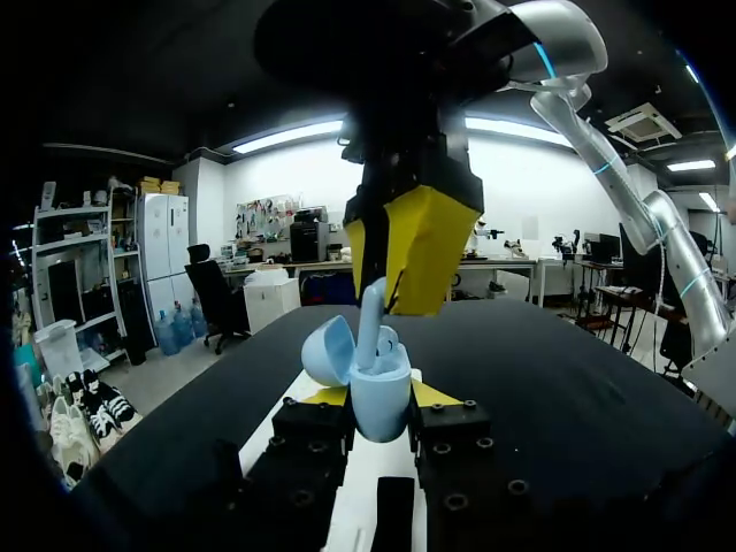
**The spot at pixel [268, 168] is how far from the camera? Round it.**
The spot at pixel [268, 168] sits about 3.0 metres away.

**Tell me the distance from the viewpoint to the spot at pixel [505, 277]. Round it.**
It's about 2.8 metres away.

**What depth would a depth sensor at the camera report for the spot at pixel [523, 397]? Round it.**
Depth: 0.2 metres.

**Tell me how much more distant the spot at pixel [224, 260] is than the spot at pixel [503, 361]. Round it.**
by 2.6 metres

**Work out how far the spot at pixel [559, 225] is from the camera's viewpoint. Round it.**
It's about 2.7 metres away.

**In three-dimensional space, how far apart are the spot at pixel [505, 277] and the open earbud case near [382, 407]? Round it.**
3.2 metres or so.

